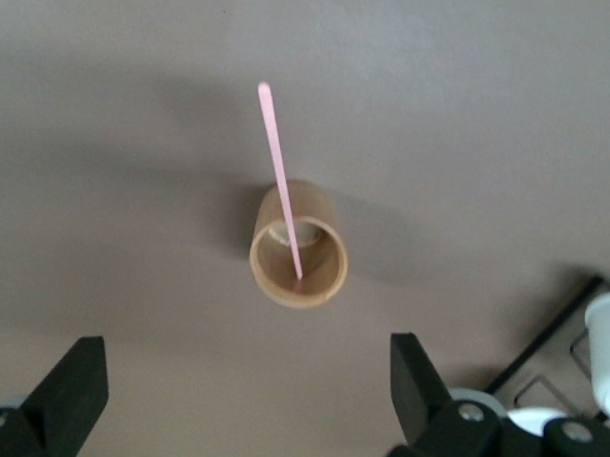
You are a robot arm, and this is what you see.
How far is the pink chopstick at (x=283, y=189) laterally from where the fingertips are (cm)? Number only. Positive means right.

1.4

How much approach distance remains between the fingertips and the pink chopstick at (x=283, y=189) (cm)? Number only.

21.9

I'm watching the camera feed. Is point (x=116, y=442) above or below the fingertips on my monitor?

below

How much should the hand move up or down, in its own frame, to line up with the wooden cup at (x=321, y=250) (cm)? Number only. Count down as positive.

6.0

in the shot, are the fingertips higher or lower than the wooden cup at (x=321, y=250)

lower

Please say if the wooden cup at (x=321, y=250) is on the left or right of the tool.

right

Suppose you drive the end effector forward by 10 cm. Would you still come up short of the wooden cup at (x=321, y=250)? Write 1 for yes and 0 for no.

1

